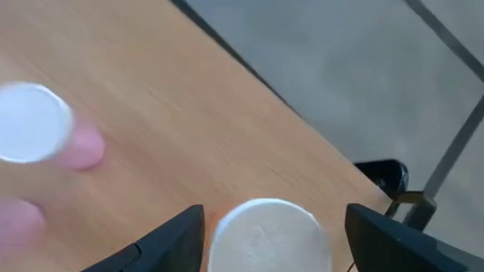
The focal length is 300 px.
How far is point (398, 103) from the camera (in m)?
1.386
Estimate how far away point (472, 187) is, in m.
1.444
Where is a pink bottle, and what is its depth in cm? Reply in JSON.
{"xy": [28, 127], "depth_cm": 9.4}
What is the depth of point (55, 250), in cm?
14.7
